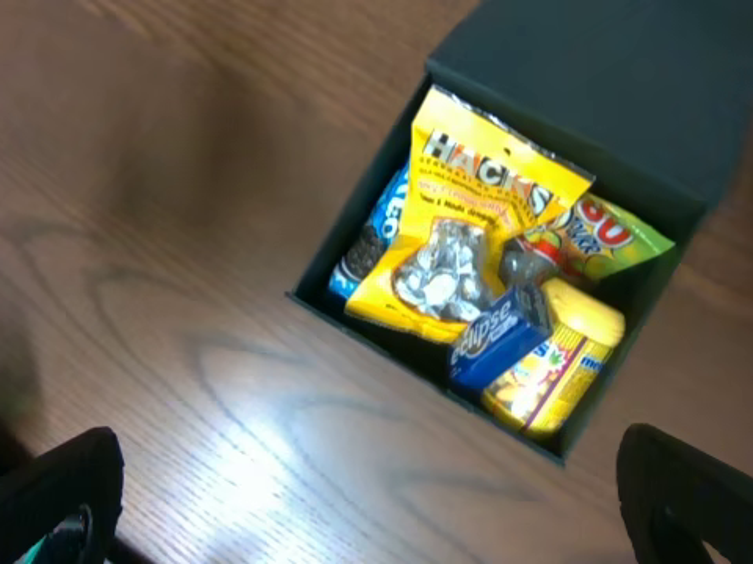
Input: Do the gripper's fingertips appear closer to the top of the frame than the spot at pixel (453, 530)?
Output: yes
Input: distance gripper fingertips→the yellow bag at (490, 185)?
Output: ~25.6 centimeters
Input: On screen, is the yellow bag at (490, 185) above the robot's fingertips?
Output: yes
